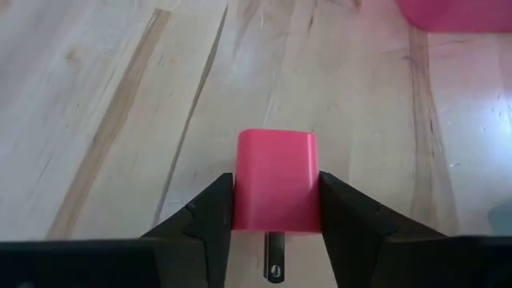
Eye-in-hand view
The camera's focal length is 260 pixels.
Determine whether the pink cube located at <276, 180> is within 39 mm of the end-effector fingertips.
Yes
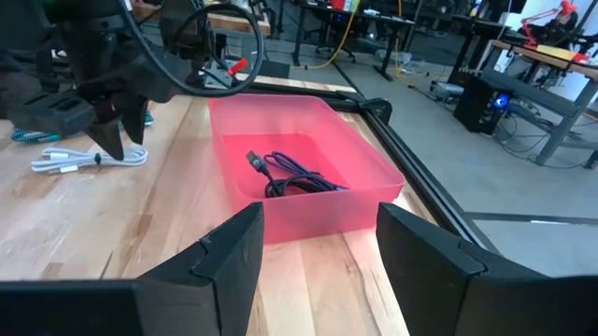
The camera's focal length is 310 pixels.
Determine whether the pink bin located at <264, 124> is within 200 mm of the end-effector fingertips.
No
